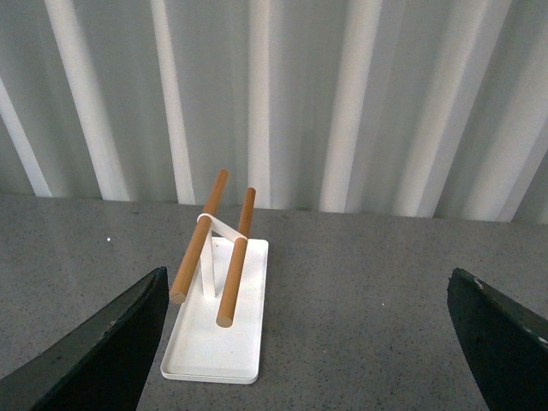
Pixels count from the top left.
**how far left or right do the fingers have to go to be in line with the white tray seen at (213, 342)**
0.081 m left.

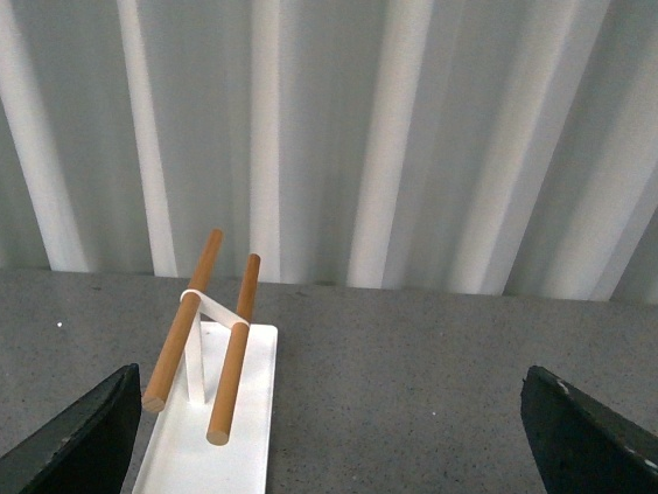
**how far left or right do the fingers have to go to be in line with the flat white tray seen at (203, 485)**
0.077 m left.

